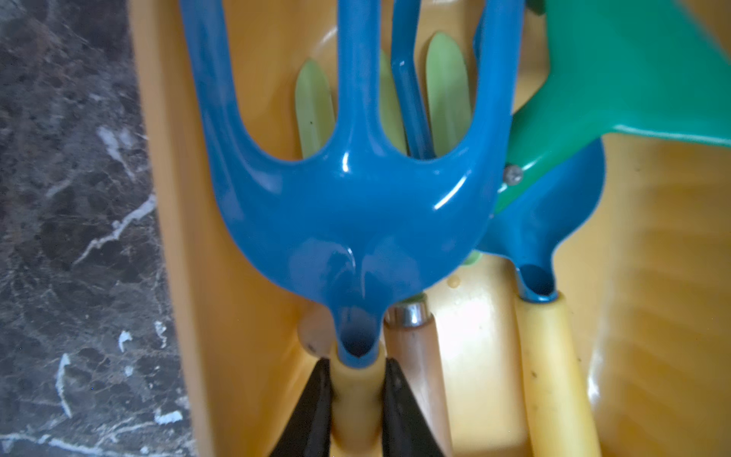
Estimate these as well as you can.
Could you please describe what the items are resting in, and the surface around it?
The items are in a yellow-orange bin beside a dark, marbled surface with white veins.

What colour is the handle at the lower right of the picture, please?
Yellow

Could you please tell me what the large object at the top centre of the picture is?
A blue hand fork

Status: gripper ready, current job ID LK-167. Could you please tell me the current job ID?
LK-167

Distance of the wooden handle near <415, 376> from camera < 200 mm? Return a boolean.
true

